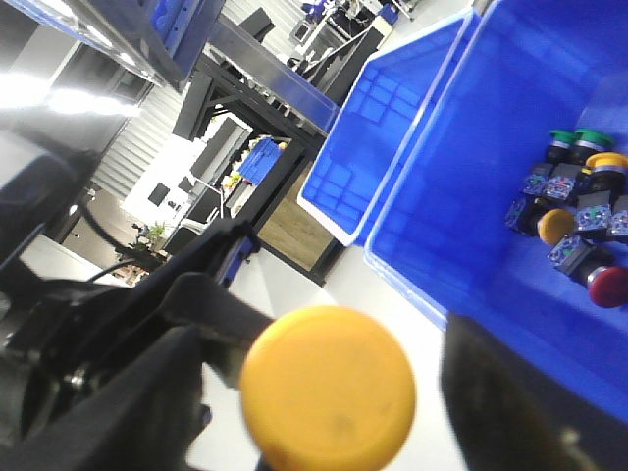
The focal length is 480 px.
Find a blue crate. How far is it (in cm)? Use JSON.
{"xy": [395, 93], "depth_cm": 94.6}
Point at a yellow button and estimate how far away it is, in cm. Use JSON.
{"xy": [328, 388], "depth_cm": 10.1}
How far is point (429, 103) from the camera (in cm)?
57.6
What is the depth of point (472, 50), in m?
0.526
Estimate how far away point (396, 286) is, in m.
0.448
